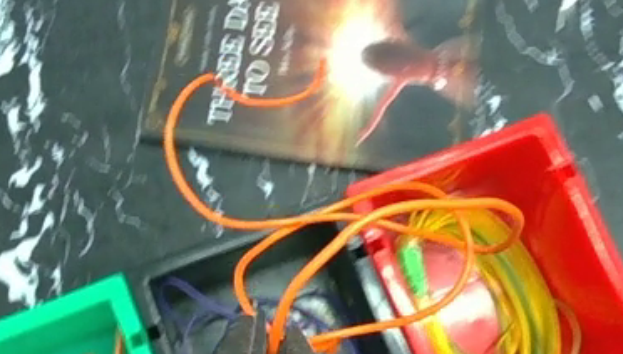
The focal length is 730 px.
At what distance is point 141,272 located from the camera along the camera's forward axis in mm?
360

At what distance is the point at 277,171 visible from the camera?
464 mm

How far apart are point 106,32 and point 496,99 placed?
26.2 cm

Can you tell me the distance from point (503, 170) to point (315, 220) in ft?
0.398

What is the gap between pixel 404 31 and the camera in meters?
0.483

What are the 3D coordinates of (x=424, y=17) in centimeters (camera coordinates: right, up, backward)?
(7.3, 10.3, -48.6)

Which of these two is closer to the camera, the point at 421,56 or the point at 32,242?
the point at 32,242

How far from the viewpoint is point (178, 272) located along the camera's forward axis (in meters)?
0.368

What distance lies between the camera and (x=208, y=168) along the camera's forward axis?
1.516ft

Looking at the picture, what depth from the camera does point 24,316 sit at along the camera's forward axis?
0.350 m

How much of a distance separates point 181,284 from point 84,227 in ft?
0.345

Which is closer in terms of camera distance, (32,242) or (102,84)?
(32,242)

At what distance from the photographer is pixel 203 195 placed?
456 mm

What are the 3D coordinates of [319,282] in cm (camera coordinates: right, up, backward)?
(0.4, -6.5, -43.8)

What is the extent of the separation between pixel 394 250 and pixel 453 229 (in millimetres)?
53

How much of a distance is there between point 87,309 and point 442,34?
283 mm

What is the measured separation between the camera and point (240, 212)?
0.455m

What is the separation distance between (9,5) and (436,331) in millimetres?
351

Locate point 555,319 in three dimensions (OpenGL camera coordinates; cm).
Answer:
(14.4, -8.5, -42.8)

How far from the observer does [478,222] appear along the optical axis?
17.26 inches
